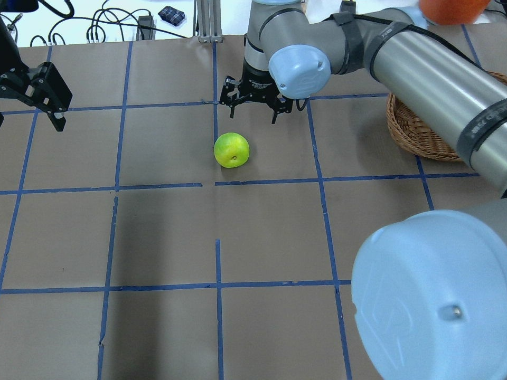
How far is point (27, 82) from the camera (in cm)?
43.6
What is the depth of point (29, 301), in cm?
79.6
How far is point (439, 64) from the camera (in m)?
0.411
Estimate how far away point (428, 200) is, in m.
0.838
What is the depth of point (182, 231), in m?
0.838
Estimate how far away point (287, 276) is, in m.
0.786
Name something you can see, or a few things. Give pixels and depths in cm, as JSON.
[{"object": "aluminium frame post", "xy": [208, 11], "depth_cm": 97.3}, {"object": "dark blue checkered pouch", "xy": [172, 17], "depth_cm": 121.0}, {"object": "orange round object", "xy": [445, 12], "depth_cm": 109.7}]
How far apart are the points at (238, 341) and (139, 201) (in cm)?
38.1
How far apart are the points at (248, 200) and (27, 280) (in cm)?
52.4
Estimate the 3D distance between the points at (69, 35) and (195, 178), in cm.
72.2
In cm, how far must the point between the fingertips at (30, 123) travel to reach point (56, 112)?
6.5
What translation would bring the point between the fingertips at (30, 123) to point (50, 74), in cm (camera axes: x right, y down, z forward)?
6.5, -4.3, -8.5
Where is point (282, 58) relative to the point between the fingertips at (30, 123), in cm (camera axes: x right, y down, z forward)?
35.3, -8.6, -1.7
